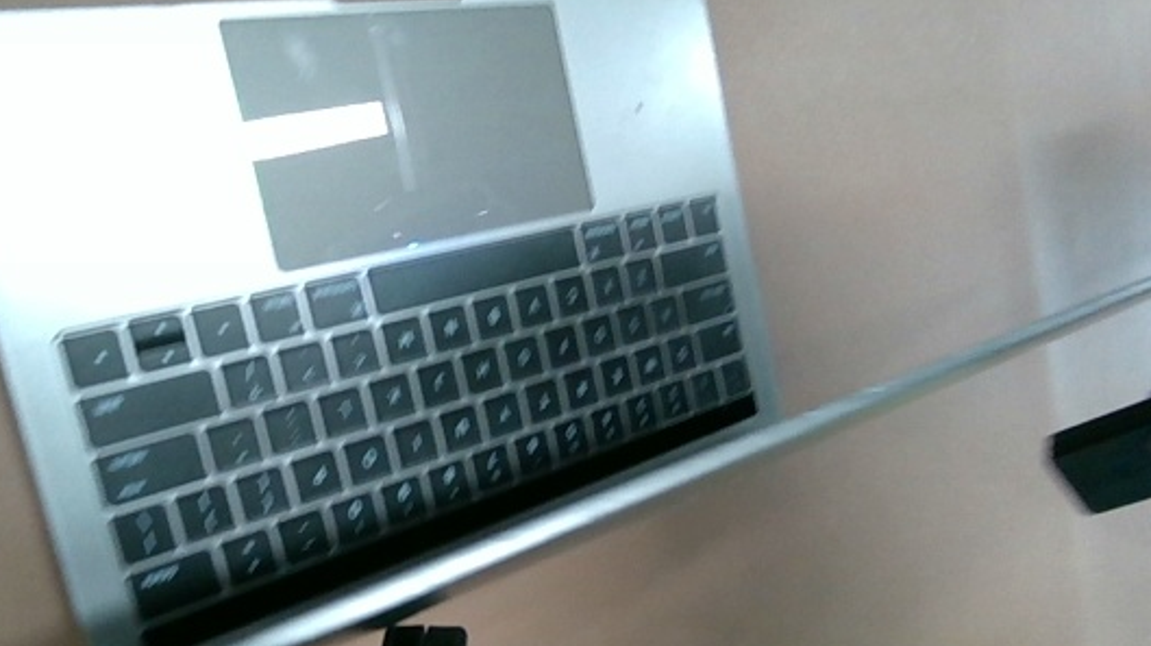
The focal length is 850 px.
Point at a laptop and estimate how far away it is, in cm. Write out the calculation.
Position in the image: (368, 294)
Edge pixels: (299, 1), (467, 577)
Size in the image = sqrt((467 - 299)^2 + (577 - 1)^2) = 600 px
Actual size ≈ 21.3 cm
Distance from the camera = focal length * actual size / size in the image = 850 * 21.3 / 600 = 30.2 cm
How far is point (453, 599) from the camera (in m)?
0.317
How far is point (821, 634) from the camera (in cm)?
42.4
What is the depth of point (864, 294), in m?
0.439
